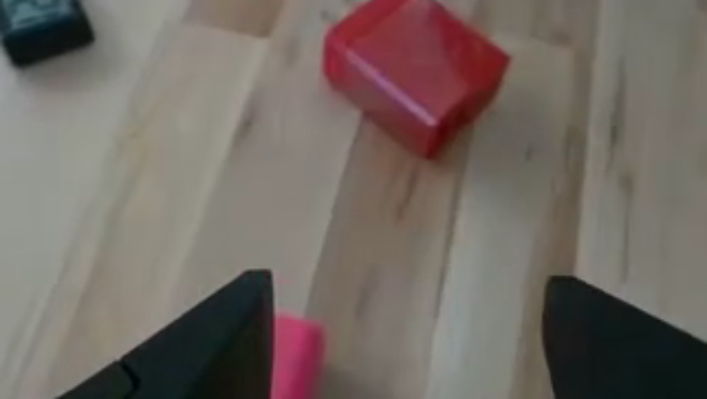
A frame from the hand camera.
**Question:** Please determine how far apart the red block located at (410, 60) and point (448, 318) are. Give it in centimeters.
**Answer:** 9.3

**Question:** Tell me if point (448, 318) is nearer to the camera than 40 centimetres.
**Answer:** Yes

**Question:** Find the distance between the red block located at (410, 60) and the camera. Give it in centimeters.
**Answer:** 26.1

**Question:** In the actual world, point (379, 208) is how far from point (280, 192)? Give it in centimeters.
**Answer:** 3.7

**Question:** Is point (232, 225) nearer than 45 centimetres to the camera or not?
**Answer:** Yes

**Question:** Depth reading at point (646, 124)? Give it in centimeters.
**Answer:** 28.5

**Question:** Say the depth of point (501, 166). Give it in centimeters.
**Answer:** 27.2

